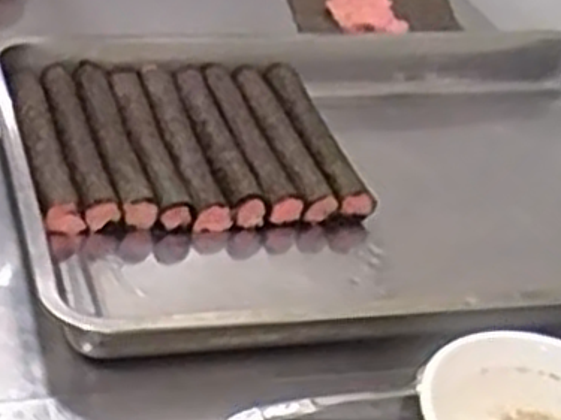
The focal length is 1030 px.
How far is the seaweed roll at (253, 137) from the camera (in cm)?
84.2
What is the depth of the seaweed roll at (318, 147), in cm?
85.5
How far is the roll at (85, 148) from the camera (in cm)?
80.6
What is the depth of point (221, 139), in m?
0.821
